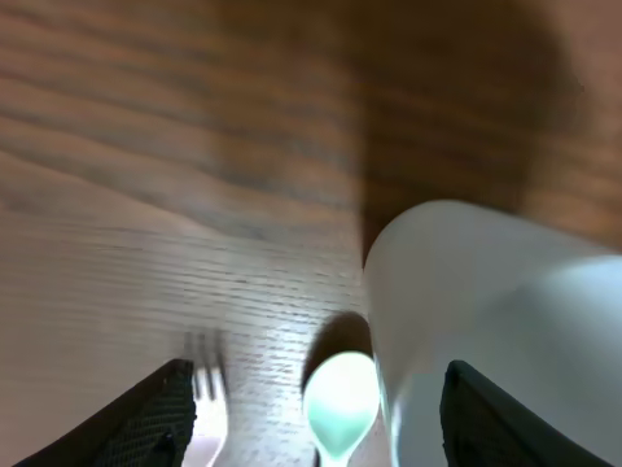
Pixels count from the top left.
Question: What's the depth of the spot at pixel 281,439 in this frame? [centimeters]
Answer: The depth is 19.4 centimeters.

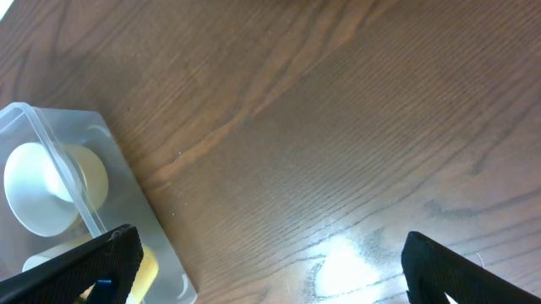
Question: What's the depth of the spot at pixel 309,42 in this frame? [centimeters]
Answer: The depth is 28.6 centimeters.

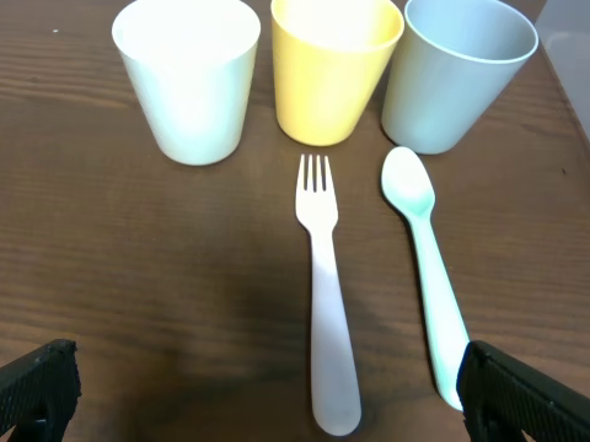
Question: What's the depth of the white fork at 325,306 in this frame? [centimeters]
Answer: The depth is 21.2 centimeters.

